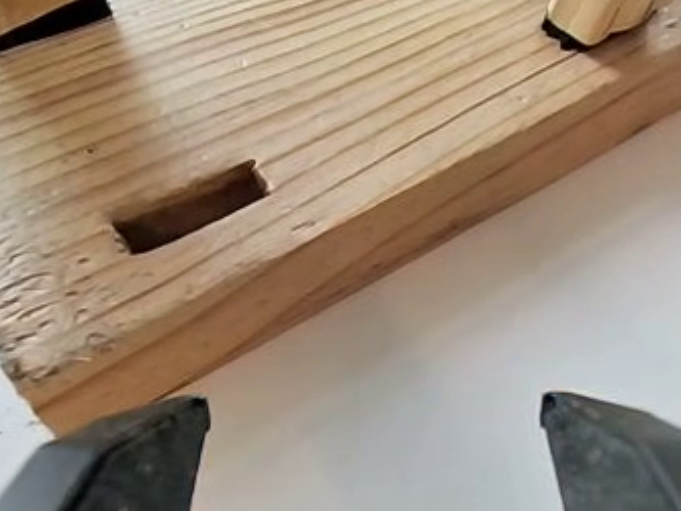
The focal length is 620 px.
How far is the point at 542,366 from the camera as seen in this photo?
141 millimetres

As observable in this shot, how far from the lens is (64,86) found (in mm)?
171

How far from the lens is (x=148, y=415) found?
0.285 feet

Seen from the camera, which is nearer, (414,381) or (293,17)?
(414,381)

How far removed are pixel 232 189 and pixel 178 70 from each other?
0.040m

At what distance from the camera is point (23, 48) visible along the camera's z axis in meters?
0.183

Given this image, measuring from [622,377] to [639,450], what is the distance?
0.078 meters

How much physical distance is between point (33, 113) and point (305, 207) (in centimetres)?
7.2

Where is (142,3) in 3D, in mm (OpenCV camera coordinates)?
(-54, -68, 196)

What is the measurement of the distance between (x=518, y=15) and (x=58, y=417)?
16.1cm

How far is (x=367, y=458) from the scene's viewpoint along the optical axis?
0.127 meters

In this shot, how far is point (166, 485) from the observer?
0.084 metres

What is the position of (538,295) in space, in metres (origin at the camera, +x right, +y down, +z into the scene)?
(0.050, 0.010, 0.155)

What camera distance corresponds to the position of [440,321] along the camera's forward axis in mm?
151

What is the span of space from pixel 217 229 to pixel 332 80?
56 mm

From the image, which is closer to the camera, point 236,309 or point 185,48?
point 236,309

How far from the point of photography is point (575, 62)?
0.577 feet

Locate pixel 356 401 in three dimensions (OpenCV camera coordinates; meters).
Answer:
(0.003, 0.033, 0.137)

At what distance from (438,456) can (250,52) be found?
117mm

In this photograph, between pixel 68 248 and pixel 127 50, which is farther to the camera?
pixel 127 50

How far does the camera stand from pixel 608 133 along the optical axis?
0.600 feet
